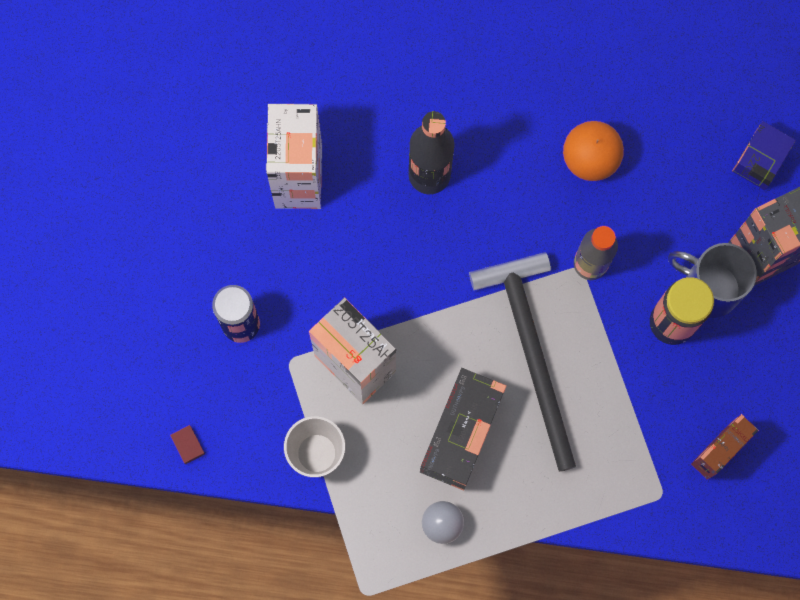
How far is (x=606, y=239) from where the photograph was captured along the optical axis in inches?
87.24

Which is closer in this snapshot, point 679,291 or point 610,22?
point 679,291

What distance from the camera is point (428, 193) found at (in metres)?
2.38

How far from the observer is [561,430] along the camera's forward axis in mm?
2284

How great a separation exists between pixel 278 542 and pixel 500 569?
1.247ft

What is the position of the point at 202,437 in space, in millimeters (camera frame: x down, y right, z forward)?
(188, -270, 2304)

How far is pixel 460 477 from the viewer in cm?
222.2

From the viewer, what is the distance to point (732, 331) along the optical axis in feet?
7.68

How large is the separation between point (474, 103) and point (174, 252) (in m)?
0.48

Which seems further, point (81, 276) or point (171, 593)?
point (171, 593)

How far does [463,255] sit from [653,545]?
1.563ft

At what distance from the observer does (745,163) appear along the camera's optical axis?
92.46 inches

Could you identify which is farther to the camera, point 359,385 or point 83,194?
point 83,194

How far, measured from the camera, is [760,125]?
2.36 m

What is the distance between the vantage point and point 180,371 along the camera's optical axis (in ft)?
7.62

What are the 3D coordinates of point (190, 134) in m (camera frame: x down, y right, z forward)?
(-0.235, -0.298, 2.398)

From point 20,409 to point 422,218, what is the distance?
0.62m
